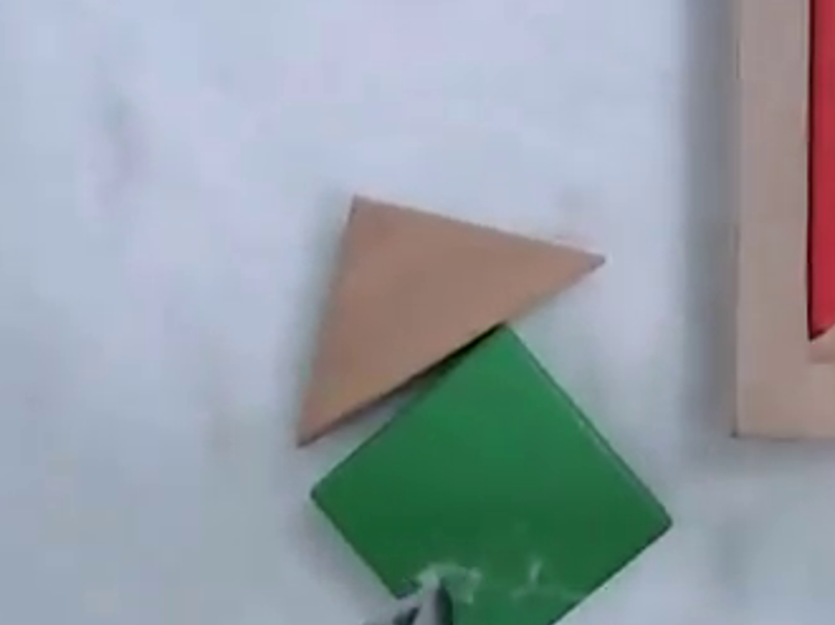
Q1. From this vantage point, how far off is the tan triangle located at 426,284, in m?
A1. 0.147 m

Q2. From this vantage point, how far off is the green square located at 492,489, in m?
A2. 0.148 m

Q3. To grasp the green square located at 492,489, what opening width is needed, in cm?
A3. 3.4 cm

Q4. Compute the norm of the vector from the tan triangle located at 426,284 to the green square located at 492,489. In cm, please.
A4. 2.8 cm

